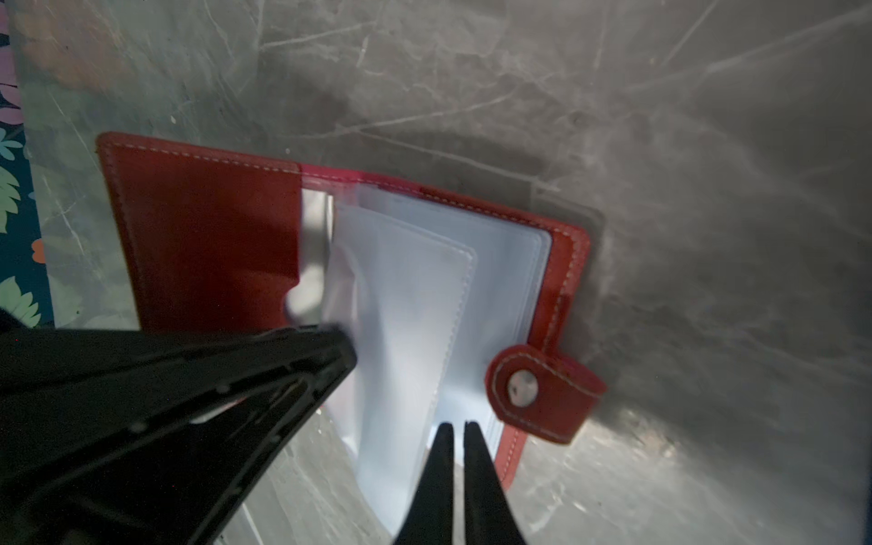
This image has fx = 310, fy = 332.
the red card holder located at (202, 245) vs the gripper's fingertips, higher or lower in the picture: higher
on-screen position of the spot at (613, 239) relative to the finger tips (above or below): above
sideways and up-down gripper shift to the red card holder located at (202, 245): left: 0.088 meters, up: 0.045 meters
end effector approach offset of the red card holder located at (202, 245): 0.037 meters
